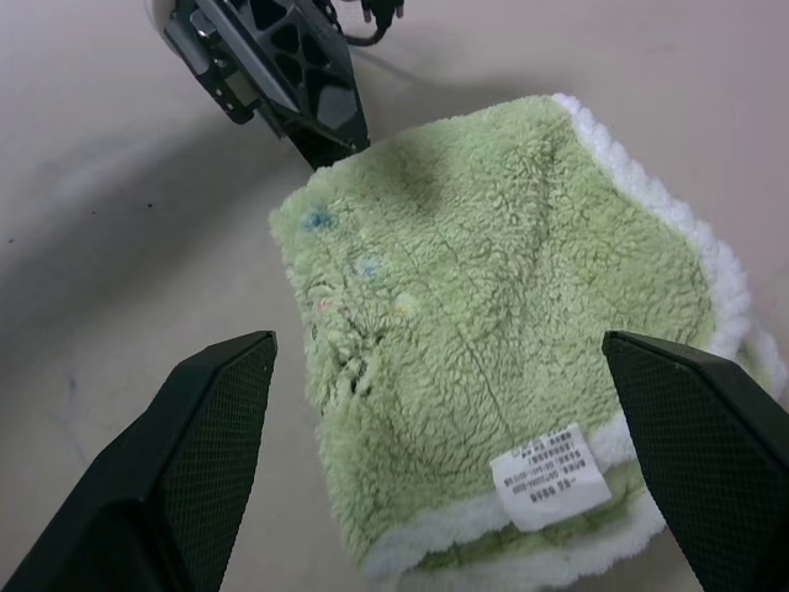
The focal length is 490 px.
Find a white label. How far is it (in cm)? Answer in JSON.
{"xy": [549, 474], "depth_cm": 11.3}
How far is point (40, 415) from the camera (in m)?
0.19
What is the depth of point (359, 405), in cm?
12.6
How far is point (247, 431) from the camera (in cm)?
8.4
